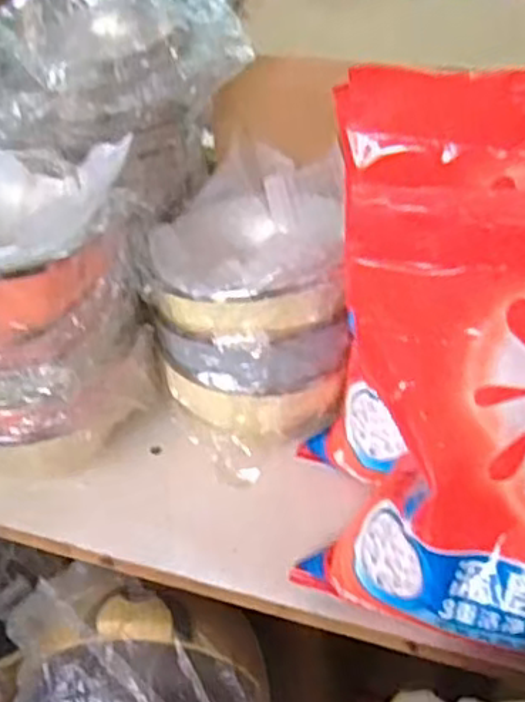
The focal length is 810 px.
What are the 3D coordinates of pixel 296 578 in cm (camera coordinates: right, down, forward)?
(2.5, 16.4, 57.2)

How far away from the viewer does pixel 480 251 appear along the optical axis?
478mm

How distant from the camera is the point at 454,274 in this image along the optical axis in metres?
0.482

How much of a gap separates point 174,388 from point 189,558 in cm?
13.4

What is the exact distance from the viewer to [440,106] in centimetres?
50.8

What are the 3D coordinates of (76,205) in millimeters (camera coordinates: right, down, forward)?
(-111, -83, 495)

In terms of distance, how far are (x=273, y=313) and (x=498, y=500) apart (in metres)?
0.196

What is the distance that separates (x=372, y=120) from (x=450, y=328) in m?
0.135

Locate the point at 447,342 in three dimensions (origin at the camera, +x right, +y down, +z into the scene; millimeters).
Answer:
(100, -1, 477)

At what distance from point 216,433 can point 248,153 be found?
8.55 inches

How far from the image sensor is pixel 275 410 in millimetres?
616

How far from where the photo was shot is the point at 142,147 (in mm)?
630

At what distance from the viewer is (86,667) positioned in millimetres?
600

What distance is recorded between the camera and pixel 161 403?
0.658 m

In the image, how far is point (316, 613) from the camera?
56.4cm

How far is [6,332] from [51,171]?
148mm

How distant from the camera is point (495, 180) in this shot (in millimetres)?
528
